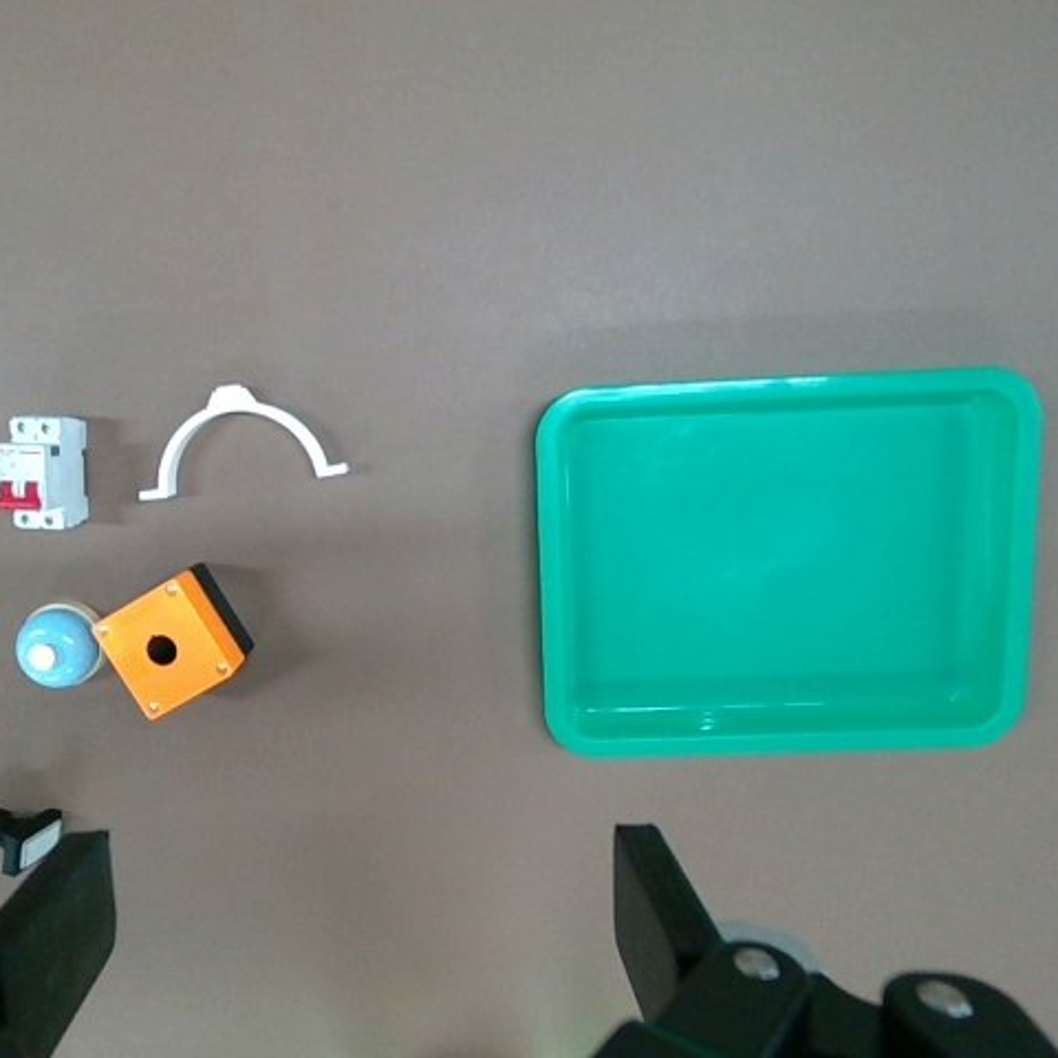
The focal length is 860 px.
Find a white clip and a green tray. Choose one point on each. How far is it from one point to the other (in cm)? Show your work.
White clip: pixel (230, 397), depth ≈ 60.2 cm
Green tray: pixel (790, 560), depth ≈ 60.9 cm
Difference in the image plane ≈ 41.5 cm
Depth difference = 60.9 - 60.2 = 0.7 cm
Distance = √(difference in the image plane² + depth difference²) = √(41.5² + 0.7²) = 41.5 cm
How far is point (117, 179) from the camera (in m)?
0.596
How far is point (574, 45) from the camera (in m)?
0.562
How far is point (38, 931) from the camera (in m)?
0.119
